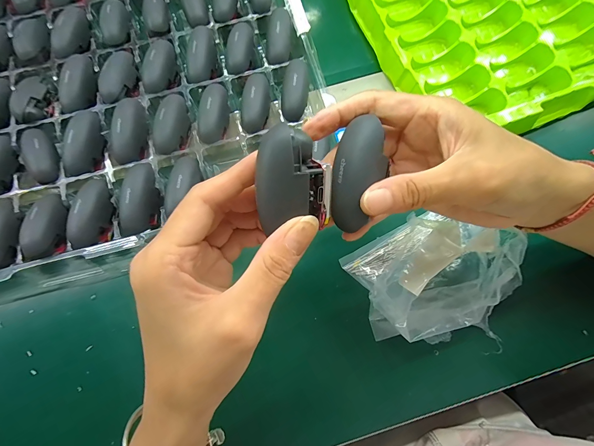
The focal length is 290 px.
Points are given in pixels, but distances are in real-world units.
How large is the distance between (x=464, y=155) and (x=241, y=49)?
0.251 m

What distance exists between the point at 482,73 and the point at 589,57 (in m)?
0.143

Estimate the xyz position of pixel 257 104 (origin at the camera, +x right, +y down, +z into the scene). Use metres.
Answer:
(-0.038, -0.115, 0.284)

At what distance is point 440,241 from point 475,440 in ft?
0.664

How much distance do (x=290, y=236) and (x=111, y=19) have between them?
33.5 cm

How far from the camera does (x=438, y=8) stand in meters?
0.335

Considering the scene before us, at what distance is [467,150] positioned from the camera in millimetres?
157

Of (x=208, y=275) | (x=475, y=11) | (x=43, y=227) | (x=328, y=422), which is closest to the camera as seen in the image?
(x=208, y=275)

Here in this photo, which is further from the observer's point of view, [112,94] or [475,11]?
[475,11]

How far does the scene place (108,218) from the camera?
27.4 cm

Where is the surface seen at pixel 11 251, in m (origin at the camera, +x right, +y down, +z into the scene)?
(-0.253, 0.025, 0.259)

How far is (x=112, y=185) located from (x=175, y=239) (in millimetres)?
186

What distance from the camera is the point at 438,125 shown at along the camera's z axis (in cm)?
16.5

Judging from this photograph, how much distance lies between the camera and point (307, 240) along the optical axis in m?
0.147

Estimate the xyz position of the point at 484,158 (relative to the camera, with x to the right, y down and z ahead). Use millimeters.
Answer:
(96, -33, 149)

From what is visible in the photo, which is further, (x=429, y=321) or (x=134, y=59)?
(x=134, y=59)

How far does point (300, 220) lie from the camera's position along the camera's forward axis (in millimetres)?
145

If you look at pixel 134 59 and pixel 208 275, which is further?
pixel 134 59

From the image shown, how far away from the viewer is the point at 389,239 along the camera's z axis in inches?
11.42

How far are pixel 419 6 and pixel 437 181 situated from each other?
0.323 m

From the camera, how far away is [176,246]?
0.453 ft

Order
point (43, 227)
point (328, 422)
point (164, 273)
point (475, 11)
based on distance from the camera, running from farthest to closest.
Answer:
point (475, 11) → point (328, 422) → point (43, 227) → point (164, 273)

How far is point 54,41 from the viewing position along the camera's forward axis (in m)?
0.307
